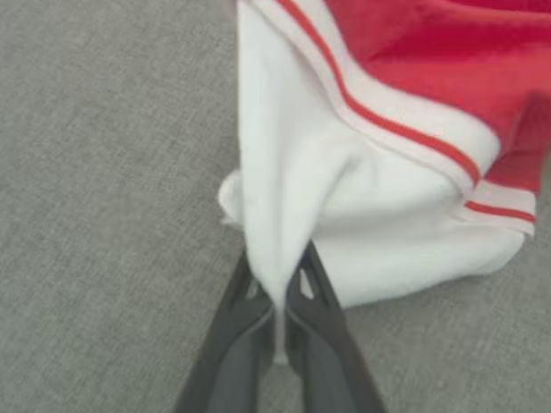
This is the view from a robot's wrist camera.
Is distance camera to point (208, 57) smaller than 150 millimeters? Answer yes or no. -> no
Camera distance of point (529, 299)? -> 170 millimeters
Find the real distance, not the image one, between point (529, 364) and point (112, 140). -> 190 millimeters
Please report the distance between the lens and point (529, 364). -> 163 millimeters
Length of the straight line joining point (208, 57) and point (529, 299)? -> 171 millimeters
